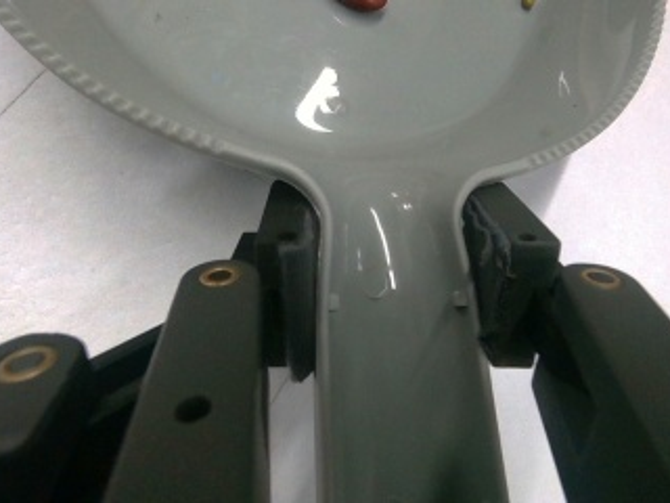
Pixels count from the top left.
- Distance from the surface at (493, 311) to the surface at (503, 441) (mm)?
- 58 mm.
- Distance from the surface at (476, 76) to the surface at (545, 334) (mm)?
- 77 mm.
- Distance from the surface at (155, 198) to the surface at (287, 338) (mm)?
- 56 mm.
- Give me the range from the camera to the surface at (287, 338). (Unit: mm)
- 82 mm.
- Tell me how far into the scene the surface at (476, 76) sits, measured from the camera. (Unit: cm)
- 12.3 cm.
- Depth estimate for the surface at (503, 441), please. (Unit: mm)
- 119 mm.
